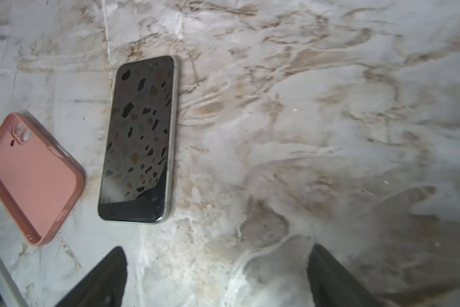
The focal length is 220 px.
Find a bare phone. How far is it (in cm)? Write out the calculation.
Position in the image: (139, 141)
Edges: (133, 222), (145, 59)
Size in pixels = √((145 − 133)² + (222 − 59)²) = 163 px
True size ≈ 14.4 cm
Depth = focal length × true size / size in pixels = 220 × 14.4 / 163 = 19.4 cm
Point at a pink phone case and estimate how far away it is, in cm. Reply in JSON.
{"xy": [32, 175], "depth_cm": 23.8}
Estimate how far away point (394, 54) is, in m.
0.168
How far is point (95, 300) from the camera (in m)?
0.070
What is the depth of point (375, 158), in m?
0.154
